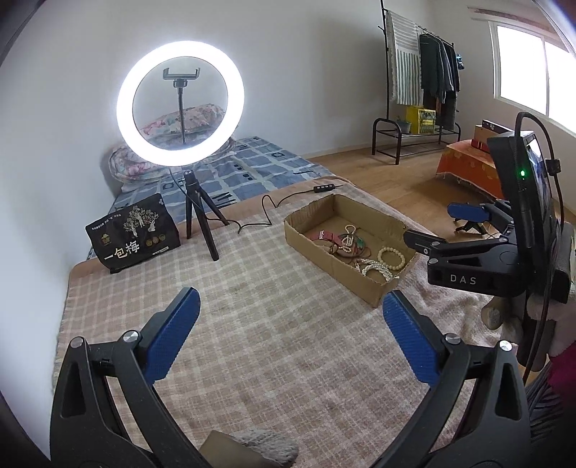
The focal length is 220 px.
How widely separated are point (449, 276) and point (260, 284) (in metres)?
0.331

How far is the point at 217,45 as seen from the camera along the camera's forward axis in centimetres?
112.4

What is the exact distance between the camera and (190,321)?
0.091 m

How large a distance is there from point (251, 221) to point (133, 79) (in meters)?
0.449

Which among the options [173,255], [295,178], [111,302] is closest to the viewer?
[111,302]

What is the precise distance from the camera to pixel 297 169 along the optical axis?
90.8cm

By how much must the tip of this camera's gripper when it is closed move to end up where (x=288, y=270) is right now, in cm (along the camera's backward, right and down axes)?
(-29.7, -0.1, 5.0)

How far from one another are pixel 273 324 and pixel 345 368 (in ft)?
0.441

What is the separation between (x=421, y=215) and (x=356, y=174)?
638mm

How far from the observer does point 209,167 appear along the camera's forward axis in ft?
3.507

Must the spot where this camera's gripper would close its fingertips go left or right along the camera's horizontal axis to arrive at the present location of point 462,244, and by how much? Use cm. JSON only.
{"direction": "right", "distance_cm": 13.9}

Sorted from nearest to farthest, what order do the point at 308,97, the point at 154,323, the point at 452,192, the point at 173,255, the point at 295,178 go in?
the point at 154,323 → the point at 173,255 → the point at 295,178 → the point at 452,192 → the point at 308,97

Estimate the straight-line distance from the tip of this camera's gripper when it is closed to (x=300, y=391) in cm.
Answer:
21.5

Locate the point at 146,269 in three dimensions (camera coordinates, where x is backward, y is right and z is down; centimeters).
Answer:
(-45.6, -35.1, 10.2)

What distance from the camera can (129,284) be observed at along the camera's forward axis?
1.355ft

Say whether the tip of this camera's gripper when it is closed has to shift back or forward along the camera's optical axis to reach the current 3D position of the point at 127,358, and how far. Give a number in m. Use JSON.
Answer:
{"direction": "back", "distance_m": 0.082}

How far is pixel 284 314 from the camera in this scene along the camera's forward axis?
1.136 ft

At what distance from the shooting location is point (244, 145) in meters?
1.388

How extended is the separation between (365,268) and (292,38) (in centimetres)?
183.3

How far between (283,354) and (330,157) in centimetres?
189.5

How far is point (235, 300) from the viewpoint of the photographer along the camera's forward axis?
377 millimetres

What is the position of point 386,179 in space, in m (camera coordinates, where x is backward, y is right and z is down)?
(-1.497, 0.709, -0.353)

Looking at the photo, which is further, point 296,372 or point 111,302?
point 111,302

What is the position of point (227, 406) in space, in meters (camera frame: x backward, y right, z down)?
(-0.220, -0.084, 0.243)

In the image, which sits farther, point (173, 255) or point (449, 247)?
point (173, 255)

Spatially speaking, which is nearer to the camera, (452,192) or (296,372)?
(296,372)

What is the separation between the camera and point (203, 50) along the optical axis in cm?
28.5
